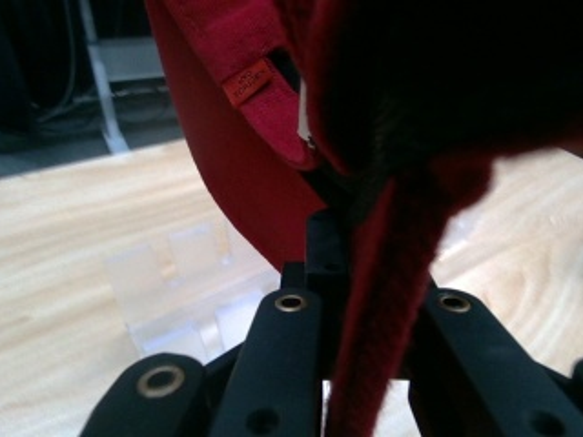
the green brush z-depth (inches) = Not in this picture.
the surface at [73, 90] z distance from camera (inches) = 63
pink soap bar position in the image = Not visible.
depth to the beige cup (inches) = Can't see any beige cup.
closer: the surface at [152, 88] or the surface at [485, 339] = surface at [485, 339]
